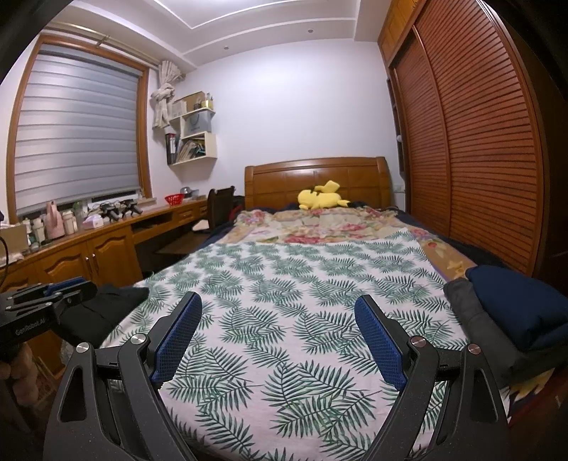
[request] Determine whether the point at (198, 70) or the point at (328, 54) is closer to the camera.
[reply] The point at (328, 54) is nearer the lens.
[request] I need to know if the point at (372, 188) is closer than 1 m to the camera.
[reply] nope
[request] Of the point at (217, 81) and the point at (362, 282), which sits deeper in the scene?
[reply] It would be the point at (217, 81).
[request] Distance between the point at (372, 188) and the point at (362, 282) please
Measure in metres.
[reply] Around 1.53 m, point to point.
